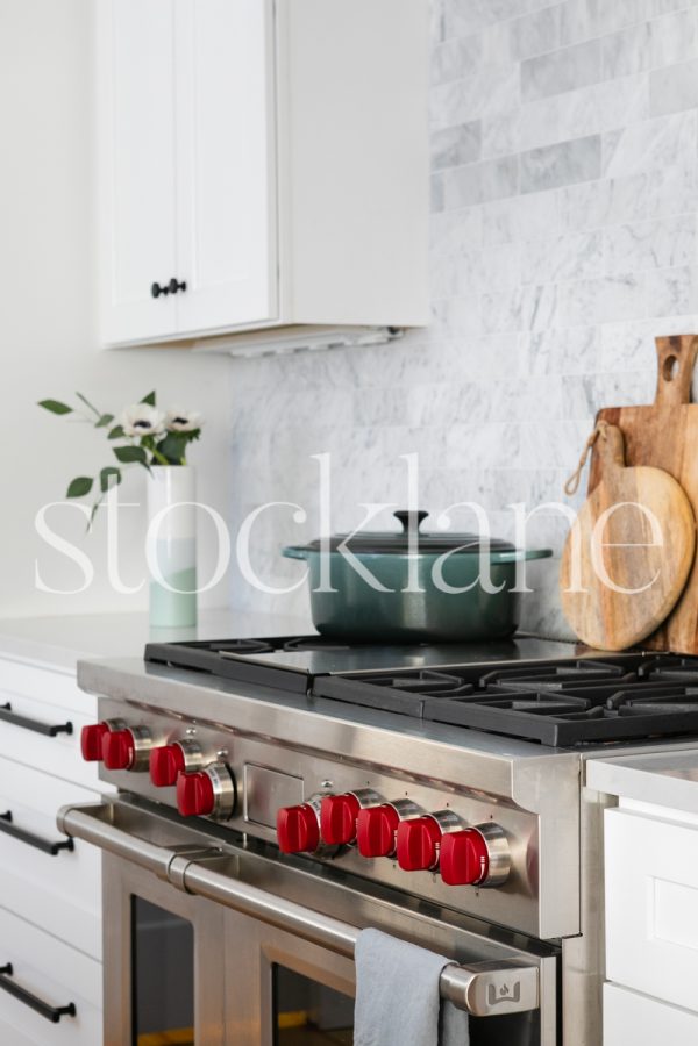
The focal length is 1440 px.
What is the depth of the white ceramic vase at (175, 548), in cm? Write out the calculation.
Edge pixels: (172, 466), (171, 630)
True size ≈ 35.1 cm
Size in pixels = sqrt((172 - 171)^2 + (630 - 466)^2) = 164 px
Depth = focal length * true size / size in pixels = 1440 * 35.1 / 164 = 308.2 cm
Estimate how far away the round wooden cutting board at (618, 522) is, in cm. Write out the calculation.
Edge pixels: (621, 433), (573, 633)
True size ≈ 31.6 cm
Size in pixels = sqrt((621 - 573)^2 + (633 - 433)^2) = 206 px
Depth = focal length * true size / size in pixels = 1440 * 31.6 / 206 = 220.9 cm
